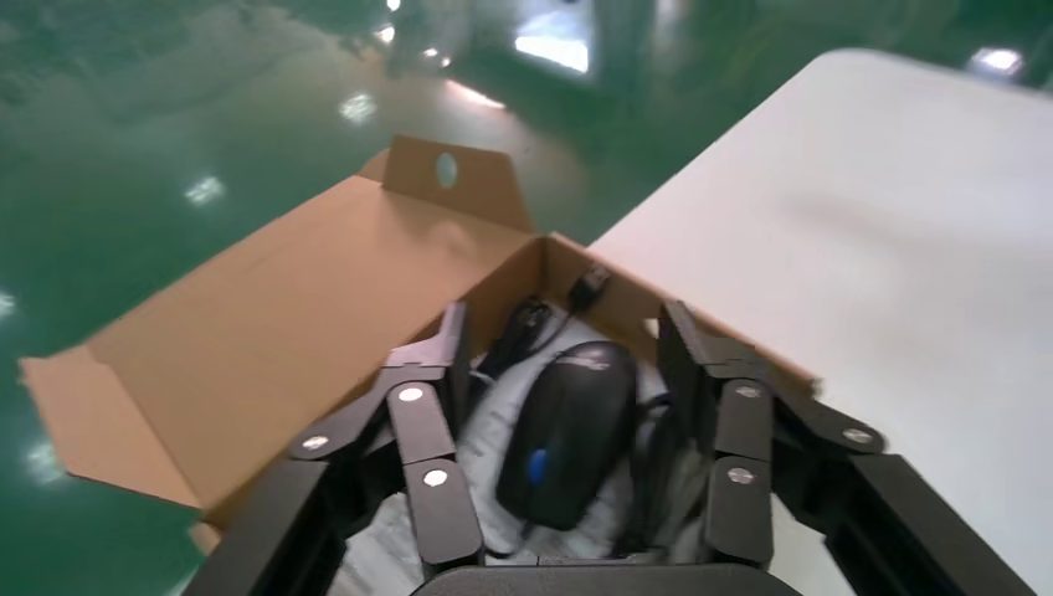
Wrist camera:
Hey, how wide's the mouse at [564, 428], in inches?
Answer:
About 2.2in
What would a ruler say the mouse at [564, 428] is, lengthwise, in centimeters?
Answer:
About 10.1cm
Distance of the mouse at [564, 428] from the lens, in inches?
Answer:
About 10.4in
